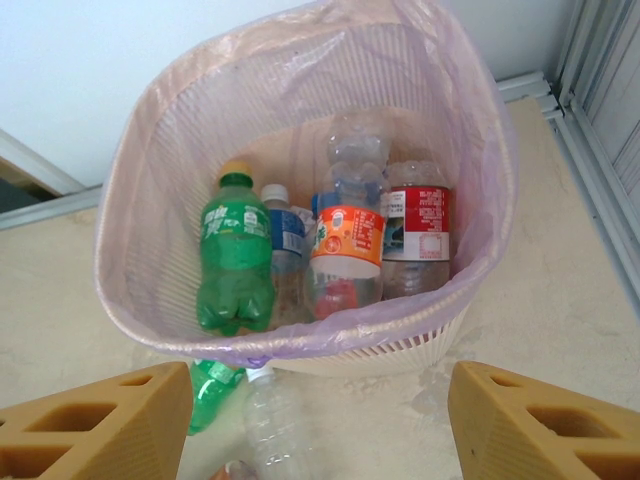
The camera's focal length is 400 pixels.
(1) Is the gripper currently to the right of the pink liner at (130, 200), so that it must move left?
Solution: Yes
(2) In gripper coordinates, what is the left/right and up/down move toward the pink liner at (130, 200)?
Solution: 5.4 inches to the left; 1.2 inches down
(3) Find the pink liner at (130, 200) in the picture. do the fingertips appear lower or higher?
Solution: Lower
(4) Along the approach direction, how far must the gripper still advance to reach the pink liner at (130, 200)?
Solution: 7.5 inches
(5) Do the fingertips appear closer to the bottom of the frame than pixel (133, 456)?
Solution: No
